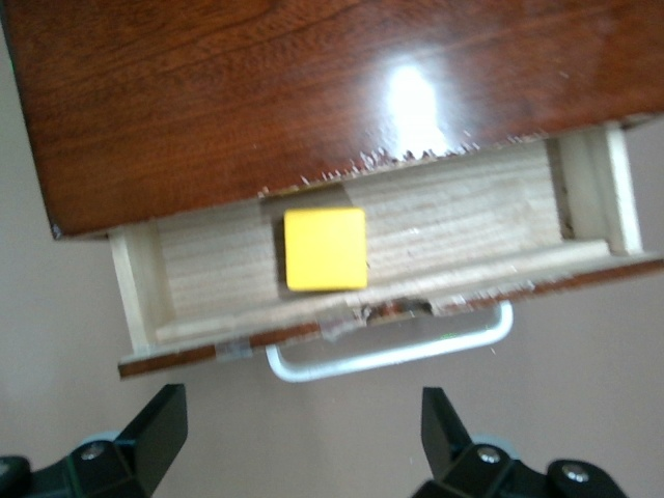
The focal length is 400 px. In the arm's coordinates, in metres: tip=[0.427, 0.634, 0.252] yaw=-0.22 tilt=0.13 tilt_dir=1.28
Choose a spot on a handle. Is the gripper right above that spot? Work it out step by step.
Handle: at (292, 372)
Going straight down, the gripper lands at: (312, 365)
Offset right in the image ≈ -0.015 m
Offset up in the image ≈ -0.020 m
Image right, in the arm's axes = (cos(yaw), sin(yaw)) = (cos(-0.22), sin(-0.22)) = (0.976, -0.218)
Image up, in the arm's axes = (-sin(yaw), cos(yaw)) = (0.218, 0.976)
Move = offset right × image right + offset up × image up = -0.015 × (0.976, -0.218) + (-0.020) × (0.218, 0.976) = (-0.019, -0.016) m
Goal = tip + move = (0.427, 0.634) + (-0.019, -0.016) = (0.408, 0.618) m
Length of the move = √((-0.019)² + (-0.016)²) = 0.025 m
Lined up (within 0.02 m)? 0.025 ≥ 0.02, so no
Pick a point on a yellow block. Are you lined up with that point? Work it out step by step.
Yellow block: at (326, 238)
Going straight down, the gripper lands at: (312, 365)
Offset right in the image ≈ 0.008 m
Offset up in the image ≈ 0.068 m
Image right, in the arm's axes = (cos(yaw), sin(yaw)) = (cos(-0.22), sin(-0.22)) = (0.976, -0.218)
Image up, in the arm's axes = (-sin(yaw), cos(yaw)) = (0.218, 0.976)
Move = offset right × image right + offset up × image up = 0.008 × (0.976, -0.218) + 0.068 × (0.218, 0.976) = (0.023, 0.065) m
Goal = tip + move = (0.427, 0.634) + (0.023, 0.065) = (0.450, 0.699) m
Length of the move = √(0.023² + 0.065²) = 0.069 m
Lined up (within 0.02 m)? 0.069 ≥ 0.02, so no
